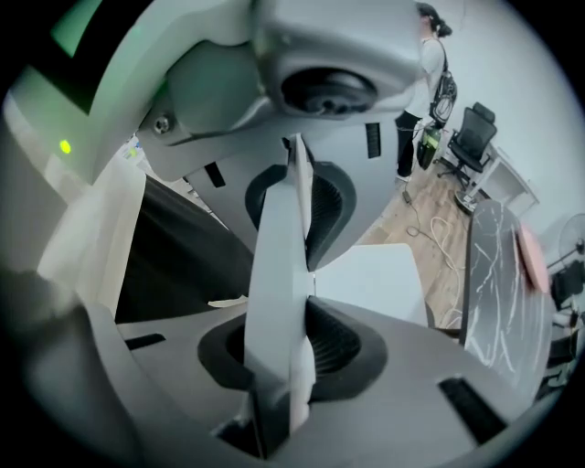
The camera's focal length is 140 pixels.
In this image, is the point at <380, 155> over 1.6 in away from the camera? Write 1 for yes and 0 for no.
1
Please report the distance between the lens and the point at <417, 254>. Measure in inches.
32.7 in
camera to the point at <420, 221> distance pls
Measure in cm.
95.8 cm
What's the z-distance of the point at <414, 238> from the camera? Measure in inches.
35.2 in
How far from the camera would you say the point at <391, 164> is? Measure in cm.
7.6 cm
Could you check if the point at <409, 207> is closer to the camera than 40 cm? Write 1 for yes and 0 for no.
0
